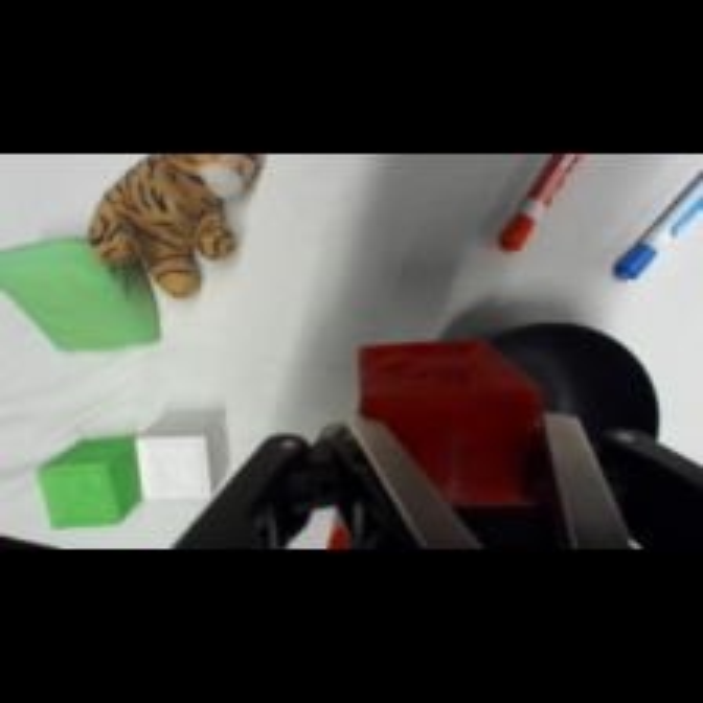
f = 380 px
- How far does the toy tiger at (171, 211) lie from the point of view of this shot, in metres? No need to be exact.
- 0.24m
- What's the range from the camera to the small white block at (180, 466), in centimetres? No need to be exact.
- 30cm
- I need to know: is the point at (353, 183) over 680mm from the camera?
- No
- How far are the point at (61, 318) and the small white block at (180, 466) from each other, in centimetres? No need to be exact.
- 15cm
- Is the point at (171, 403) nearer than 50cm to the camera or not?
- Yes
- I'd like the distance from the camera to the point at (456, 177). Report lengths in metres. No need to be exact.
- 0.31m
